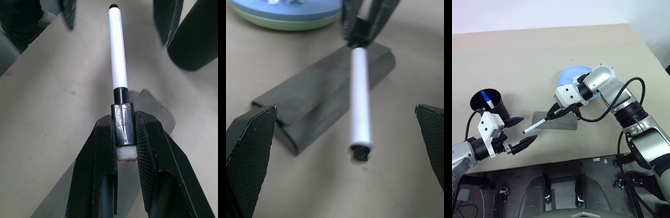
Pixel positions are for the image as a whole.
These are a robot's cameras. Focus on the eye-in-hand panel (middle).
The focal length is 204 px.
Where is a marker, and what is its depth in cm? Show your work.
Pixel: (359, 99)
Edge pixels: (349, 104), (369, 104)
Span in the image = 369 - 349 = 20 px
Physical span: about 1.2 cm
Depth = focal length * physical span / span in the image = 204 * 1.2 / 20 = 12.2 cm
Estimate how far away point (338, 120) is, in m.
0.180
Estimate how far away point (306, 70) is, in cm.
17.7
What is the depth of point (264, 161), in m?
0.085
